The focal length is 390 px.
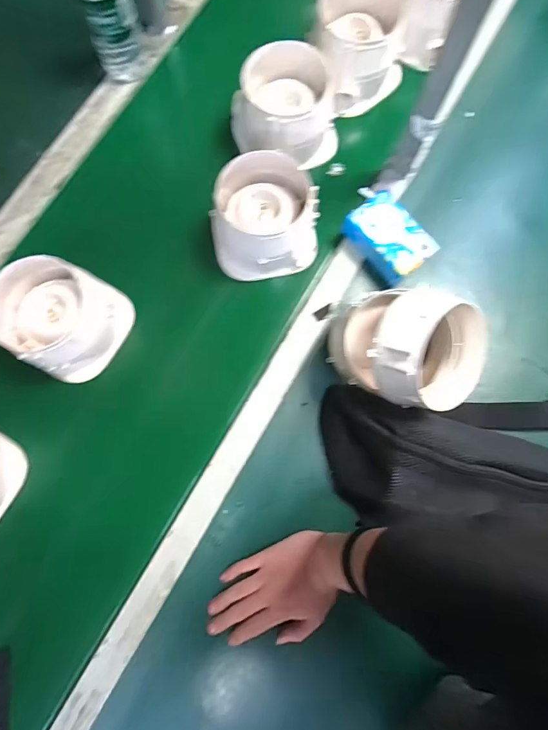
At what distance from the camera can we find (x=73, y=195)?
552 mm

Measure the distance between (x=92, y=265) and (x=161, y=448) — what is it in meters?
0.27

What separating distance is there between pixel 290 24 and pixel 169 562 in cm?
90.9

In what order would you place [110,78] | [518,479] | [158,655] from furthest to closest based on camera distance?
1. [110,78]
2. [158,655]
3. [518,479]

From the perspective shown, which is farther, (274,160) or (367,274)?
(367,274)

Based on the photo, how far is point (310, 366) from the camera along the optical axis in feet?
1.71

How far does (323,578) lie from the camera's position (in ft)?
1.45

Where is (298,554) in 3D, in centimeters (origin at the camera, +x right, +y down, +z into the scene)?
(2.7, 21.4, 44.6)

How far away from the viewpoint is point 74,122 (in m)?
0.57

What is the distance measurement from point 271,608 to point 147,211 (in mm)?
535

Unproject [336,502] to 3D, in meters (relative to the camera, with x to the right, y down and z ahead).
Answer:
(0.076, 0.168, 0.481)

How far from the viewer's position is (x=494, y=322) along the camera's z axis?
531 millimetres

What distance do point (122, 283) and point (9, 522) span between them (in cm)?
33.6

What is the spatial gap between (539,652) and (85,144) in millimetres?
740

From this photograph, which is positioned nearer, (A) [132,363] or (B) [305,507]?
(B) [305,507]

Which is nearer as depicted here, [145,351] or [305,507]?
[305,507]

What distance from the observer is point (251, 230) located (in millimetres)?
515

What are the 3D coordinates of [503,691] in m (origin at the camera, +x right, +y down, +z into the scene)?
(0.125, 0.178, 0.218)

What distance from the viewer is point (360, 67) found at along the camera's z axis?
54.0 centimetres

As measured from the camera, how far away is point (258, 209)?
0.51 meters

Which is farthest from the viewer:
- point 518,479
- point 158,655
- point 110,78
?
point 110,78

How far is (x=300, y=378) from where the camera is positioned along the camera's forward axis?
51.7 centimetres

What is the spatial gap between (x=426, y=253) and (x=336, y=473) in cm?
30.4
